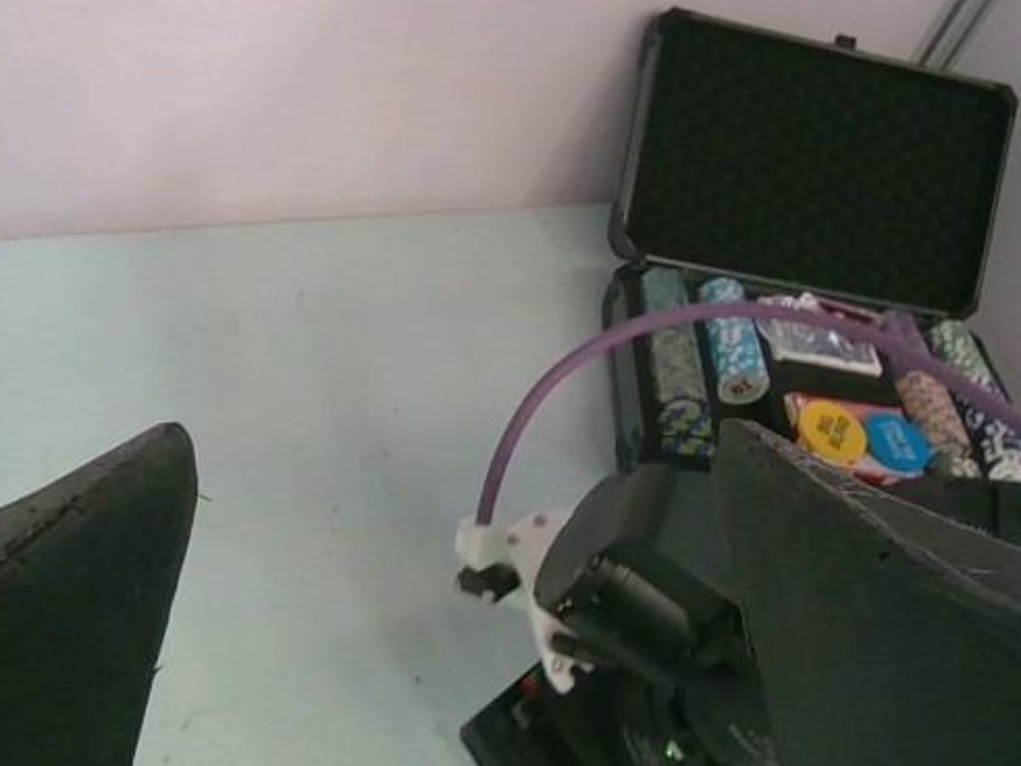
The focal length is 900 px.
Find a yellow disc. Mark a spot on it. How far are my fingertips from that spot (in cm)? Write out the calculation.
Where the fingertips would meet: pixel (453, 445), depth: about 14.9 cm
Yellow disc: pixel (834, 433), depth: about 63.3 cm
Forward = object depth - fingertip depth = 63.3 - 14.9 = 48.4 cm
Right of the fingertips: about 26.6 cm
Down from the fingertips: about 5.0 cm
Straight-line distance = sqrt(forward^2 + right^2 + down^2) = sqrt(48.4^2 + 26.6^2 + 5.0^2) = 55.5 cm
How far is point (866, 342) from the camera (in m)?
0.716
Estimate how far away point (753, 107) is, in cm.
74.2
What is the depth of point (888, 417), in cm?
65.6
